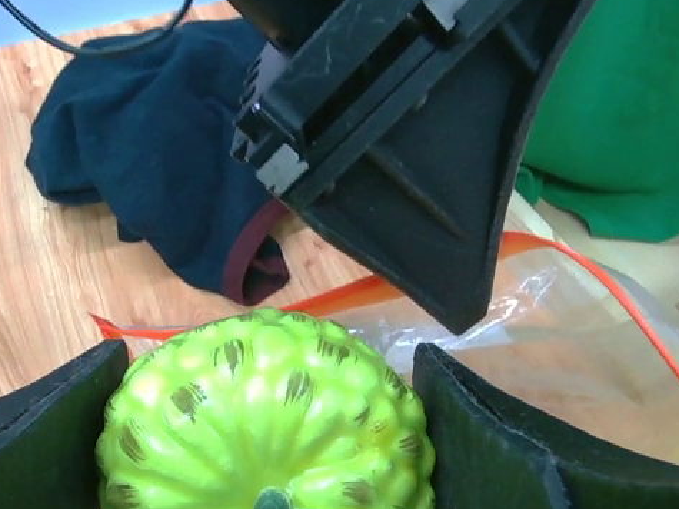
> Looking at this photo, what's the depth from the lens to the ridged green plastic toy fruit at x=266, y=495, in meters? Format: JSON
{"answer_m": 0.094}
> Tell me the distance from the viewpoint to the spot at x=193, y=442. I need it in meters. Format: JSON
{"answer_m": 0.094}
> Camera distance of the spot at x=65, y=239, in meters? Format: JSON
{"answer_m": 0.435}
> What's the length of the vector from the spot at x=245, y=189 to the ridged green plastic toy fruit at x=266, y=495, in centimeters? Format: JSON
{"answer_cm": 34.0}
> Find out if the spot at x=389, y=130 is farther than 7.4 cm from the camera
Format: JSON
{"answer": true}
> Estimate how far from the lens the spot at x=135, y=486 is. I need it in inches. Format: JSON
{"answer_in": 3.7}
